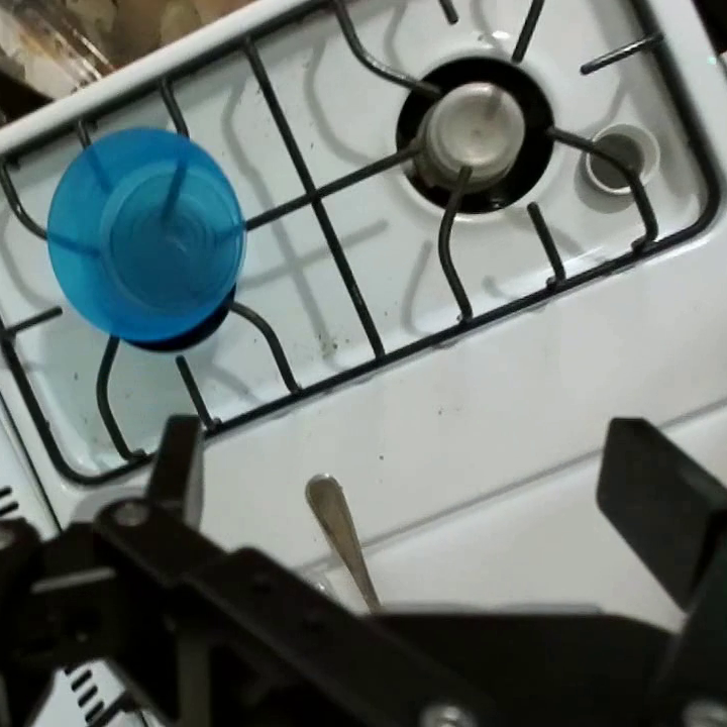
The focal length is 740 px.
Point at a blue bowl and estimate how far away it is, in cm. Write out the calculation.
Location: (153, 237)
Edges: (84, 149), (205, 322)
Size in the image = √((205 - 84)² + (322 - 149)²) = 211 px
Physical size ≈ 12.9 cm
Depth = focal length × physical size / size in the image = 740 × 12.9 / 211 = 45.2 cm
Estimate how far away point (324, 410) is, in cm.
48.9
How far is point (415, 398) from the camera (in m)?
0.48
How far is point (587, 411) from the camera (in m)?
0.47
